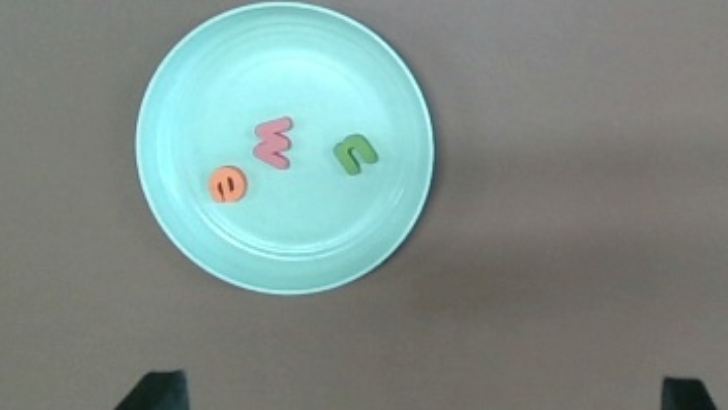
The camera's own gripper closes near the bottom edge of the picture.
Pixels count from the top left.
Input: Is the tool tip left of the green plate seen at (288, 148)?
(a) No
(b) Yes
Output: a
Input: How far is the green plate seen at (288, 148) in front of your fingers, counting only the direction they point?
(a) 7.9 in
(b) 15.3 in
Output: b
